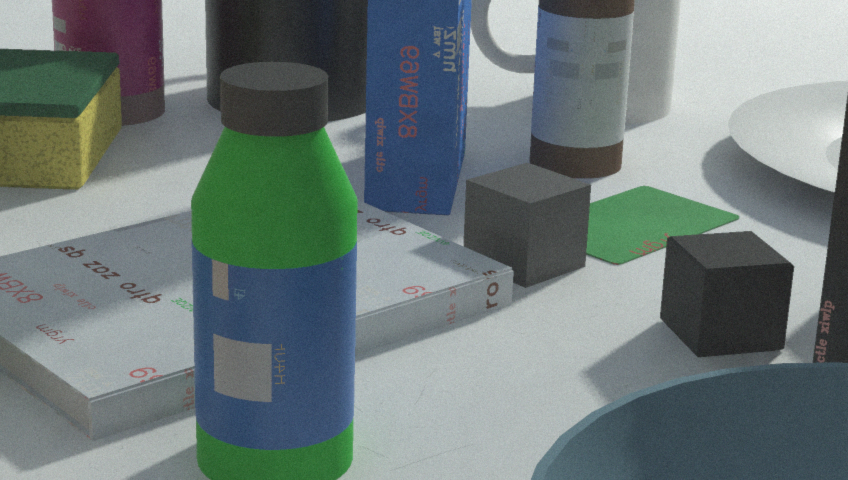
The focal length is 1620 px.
[request] Which one is closer to the lens, the cube near (726, 293) or the card near (646, 223), in this image?
A) the cube B) the card
[reply] A)
[request] What's the camera depth reading for the bottle near (274, 284)?
A) 97cm B) 21cm C) 45cm D) 10cm
[reply] C)
[request] Checking: how far is the block near (528, 221) from the cube near (726, 293)?
A) 19cm B) 9cm
[reply] B)
[request] Tell me the distance between the surface at (544, 14) and the bottle near (274, 284).
A) 61cm B) 32cm C) 116cm
[reply] B)
